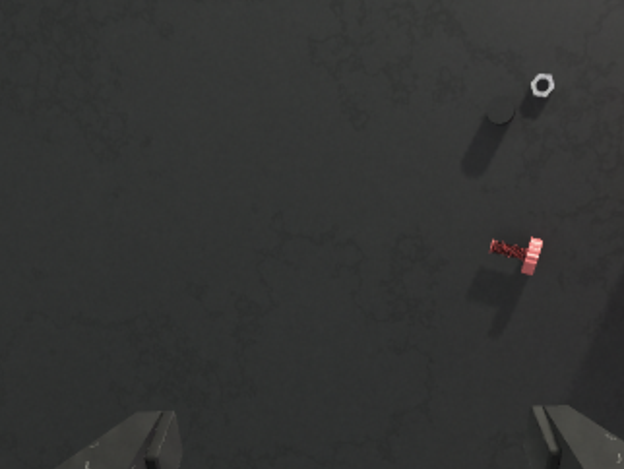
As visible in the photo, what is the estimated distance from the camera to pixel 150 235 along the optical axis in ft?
1.686

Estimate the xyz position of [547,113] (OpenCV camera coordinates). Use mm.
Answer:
(152, -76, 396)

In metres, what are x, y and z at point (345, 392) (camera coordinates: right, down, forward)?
(0.028, 0.127, 0.468)

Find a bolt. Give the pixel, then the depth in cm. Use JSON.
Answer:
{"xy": [520, 252], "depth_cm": 39.6}

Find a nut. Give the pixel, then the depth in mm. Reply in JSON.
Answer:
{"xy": [547, 92], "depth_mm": 389}

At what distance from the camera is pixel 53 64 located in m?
0.525

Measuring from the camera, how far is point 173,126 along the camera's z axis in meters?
0.494

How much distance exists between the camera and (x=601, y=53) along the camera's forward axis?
1.254 ft

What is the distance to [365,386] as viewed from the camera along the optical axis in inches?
18.19

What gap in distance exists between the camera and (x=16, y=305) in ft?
1.886

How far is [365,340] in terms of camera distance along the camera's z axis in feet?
1.502

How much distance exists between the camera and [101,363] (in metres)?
0.550
